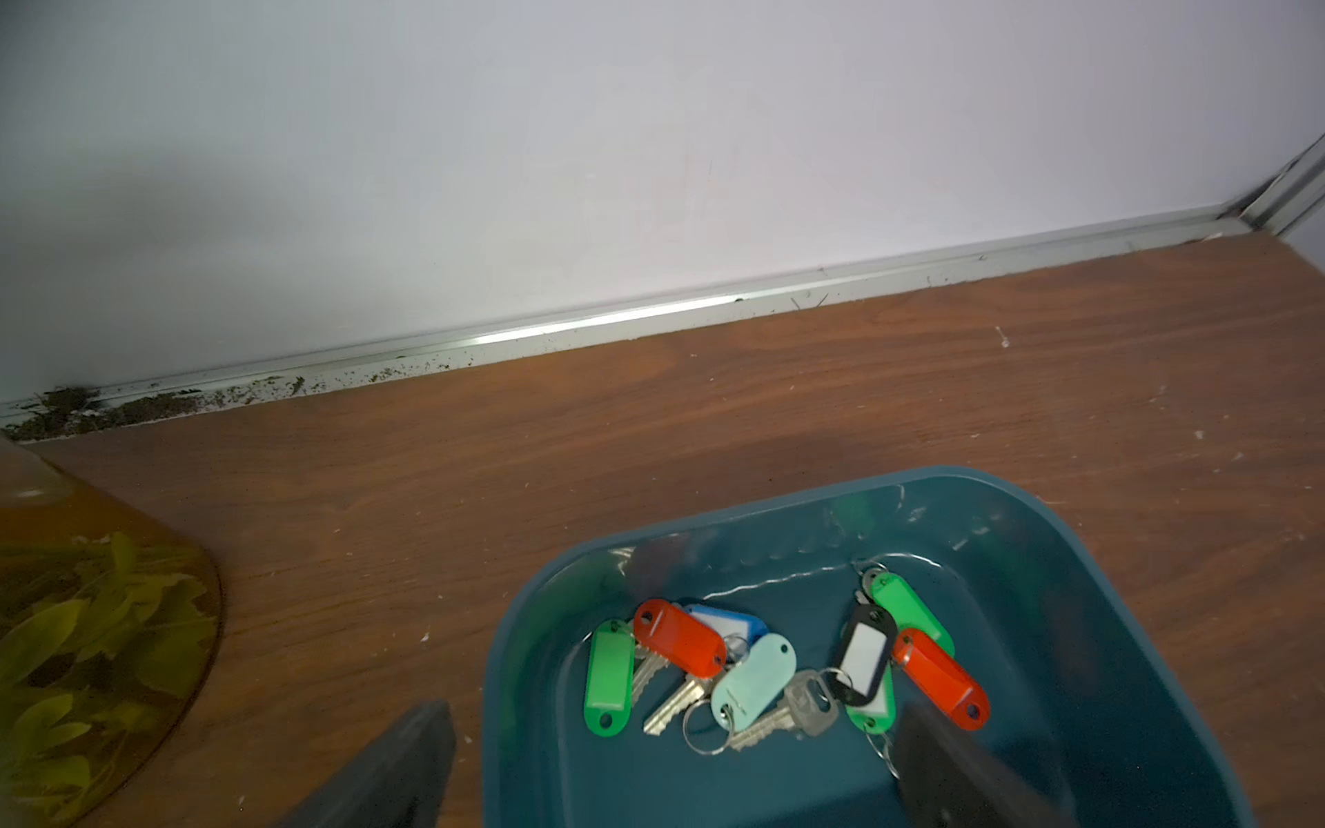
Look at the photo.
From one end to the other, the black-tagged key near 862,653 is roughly 47 mm.
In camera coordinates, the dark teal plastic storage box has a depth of 194 mm.
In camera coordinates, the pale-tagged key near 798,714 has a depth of 216 mm.
